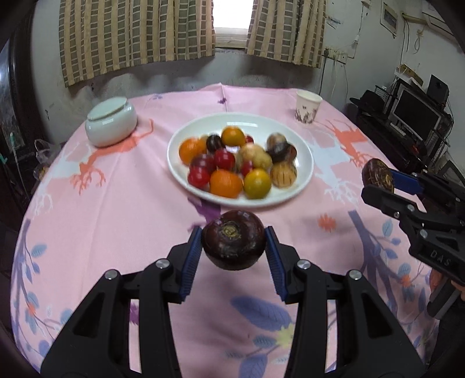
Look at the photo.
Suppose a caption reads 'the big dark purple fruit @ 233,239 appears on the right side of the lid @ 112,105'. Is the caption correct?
Yes

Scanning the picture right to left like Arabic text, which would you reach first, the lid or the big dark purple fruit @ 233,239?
The big dark purple fruit

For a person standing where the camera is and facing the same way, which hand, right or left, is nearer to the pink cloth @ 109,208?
Left

